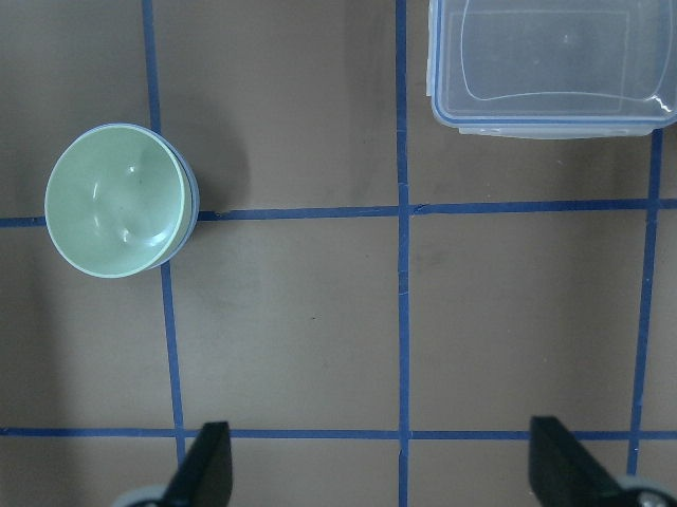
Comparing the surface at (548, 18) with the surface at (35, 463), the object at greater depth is the surface at (35, 463).
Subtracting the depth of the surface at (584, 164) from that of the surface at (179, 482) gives -0.357 m.
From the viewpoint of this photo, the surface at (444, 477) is 0.527 m away.
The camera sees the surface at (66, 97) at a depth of 0.493 m.
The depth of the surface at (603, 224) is 0.477 m.
